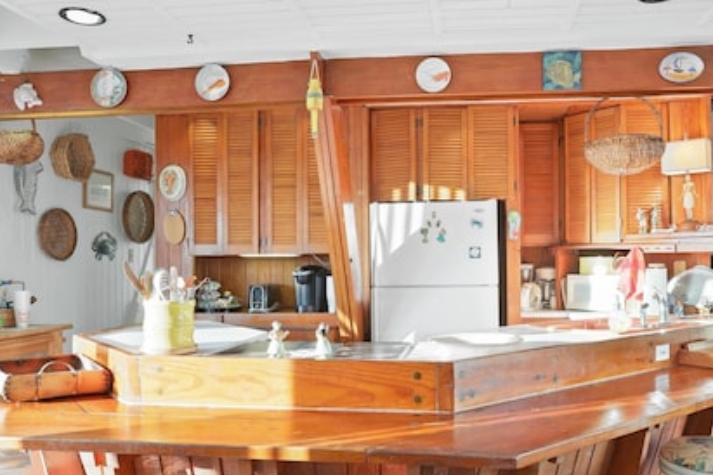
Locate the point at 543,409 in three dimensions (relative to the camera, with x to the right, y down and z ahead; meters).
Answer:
(0.64, 0.59, 2.09)

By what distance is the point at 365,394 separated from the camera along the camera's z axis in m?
2.13

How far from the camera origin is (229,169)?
16.2 feet

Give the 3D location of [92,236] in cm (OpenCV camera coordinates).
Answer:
(-233, 0, 583)

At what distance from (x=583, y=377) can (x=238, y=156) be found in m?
3.28

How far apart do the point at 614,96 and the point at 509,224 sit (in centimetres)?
150

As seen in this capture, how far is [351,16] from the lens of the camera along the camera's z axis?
3063mm

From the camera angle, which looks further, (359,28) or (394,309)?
(394,309)

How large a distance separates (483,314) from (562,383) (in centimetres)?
204

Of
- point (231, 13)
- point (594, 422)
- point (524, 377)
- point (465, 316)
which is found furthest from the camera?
point (465, 316)

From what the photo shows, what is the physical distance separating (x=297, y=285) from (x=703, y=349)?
2873 millimetres

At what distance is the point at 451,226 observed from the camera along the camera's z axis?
4.56 meters

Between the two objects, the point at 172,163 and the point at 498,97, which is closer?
the point at 498,97

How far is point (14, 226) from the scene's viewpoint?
4896mm

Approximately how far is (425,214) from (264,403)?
2.65m

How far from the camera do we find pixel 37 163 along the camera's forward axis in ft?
16.8

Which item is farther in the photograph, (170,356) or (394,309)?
(394,309)

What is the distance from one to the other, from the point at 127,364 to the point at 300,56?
201 centimetres

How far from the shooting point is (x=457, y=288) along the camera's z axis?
14.7ft

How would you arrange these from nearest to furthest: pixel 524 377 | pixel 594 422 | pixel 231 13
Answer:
pixel 594 422, pixel 524 377, pixel 231 13

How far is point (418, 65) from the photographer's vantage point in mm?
3548

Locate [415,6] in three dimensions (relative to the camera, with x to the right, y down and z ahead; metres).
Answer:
(0.27, -1.05, 2.91)

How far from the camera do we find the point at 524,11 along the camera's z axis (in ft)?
9.67
